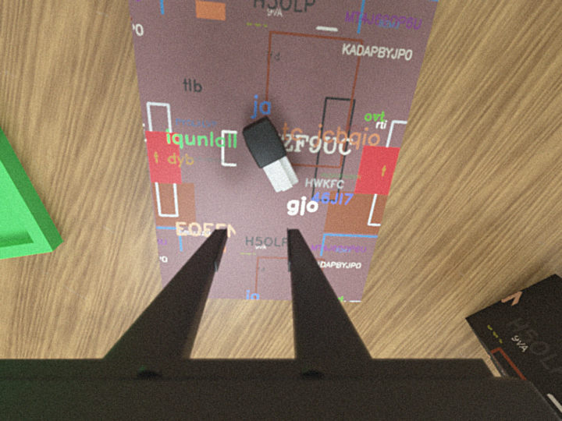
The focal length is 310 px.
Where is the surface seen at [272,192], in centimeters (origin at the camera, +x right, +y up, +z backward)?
(-0.5, 0.9, -15.9)

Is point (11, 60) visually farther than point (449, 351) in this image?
No

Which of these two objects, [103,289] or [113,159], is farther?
[103,289]

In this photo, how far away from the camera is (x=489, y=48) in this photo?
14.3cm

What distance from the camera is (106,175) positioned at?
0.161m

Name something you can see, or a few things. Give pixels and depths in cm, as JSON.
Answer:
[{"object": "book", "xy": [317, 109], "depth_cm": 14.1}, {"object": "plug", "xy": [269, 153], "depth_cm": 13.6}]

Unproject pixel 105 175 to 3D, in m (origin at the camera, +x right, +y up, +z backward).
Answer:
(-0.092, 0.019, -0.161)

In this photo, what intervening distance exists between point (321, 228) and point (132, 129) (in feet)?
0.359

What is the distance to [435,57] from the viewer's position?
0.144 m

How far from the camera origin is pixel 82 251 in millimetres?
181

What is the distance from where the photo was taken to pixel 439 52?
14.3 centimetres

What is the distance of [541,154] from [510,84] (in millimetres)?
47

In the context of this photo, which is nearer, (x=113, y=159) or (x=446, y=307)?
(x=113, y=159)

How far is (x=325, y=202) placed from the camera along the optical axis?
0.163m

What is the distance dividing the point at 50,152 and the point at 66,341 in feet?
0.453

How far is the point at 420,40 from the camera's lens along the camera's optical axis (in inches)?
5.15

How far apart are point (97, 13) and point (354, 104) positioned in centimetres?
11.7

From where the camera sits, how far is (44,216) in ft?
0.543
